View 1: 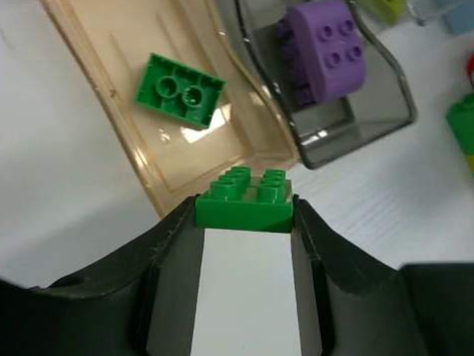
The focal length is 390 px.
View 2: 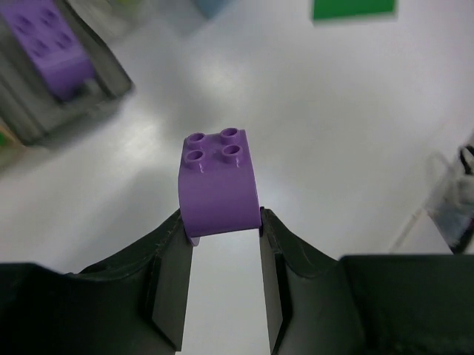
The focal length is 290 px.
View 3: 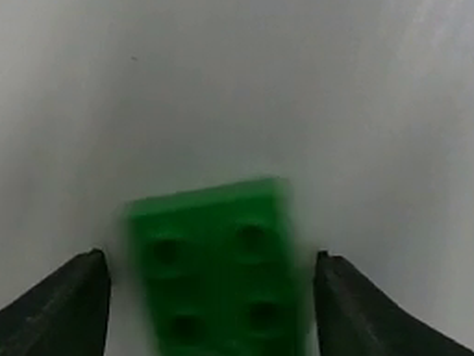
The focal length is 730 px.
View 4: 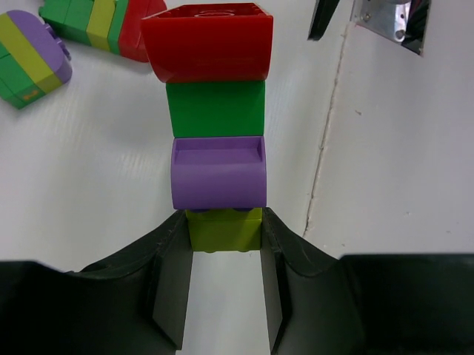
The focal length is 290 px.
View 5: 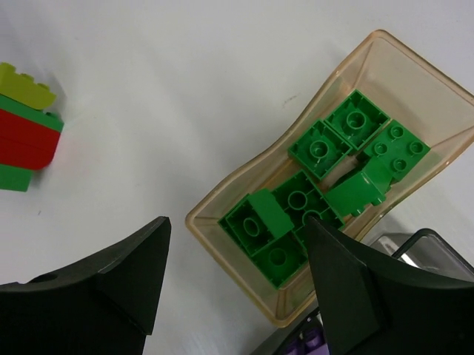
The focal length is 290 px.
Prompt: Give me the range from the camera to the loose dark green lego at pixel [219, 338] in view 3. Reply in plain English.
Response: Its depth is about 14.3 cm.

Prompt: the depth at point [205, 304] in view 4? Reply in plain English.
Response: It's 32.6 cm away.

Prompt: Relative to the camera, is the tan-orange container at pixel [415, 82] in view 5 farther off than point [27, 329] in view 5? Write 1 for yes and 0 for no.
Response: 1

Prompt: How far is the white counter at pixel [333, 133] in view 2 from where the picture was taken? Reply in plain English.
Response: Maybe 36.3 cm.

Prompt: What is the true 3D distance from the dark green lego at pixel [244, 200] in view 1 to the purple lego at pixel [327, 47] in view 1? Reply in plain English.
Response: The distance is about 13.6 cm.

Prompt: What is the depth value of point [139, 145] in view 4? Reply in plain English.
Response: Estimated at 31.3 cm.

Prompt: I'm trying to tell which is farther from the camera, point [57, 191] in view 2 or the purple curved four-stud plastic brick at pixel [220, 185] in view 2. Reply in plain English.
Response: Point [57, 191] in view 2 lies farther out.

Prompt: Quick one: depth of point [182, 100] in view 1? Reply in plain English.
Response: Around 24.2 cm.

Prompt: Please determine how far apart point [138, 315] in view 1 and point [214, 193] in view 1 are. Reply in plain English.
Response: Looks like 6.4 cm.

